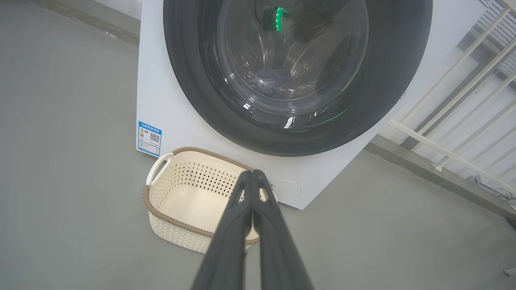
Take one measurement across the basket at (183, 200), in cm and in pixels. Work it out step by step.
Real size ≈ 23.1 cm
Edges: (163, 238), (210, 151)
Apparent size = √((210 - 163)² + (238 - 151)²) = 99 px
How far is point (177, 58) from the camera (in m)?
0.390
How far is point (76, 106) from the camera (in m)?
0.629
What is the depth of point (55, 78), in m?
0.662
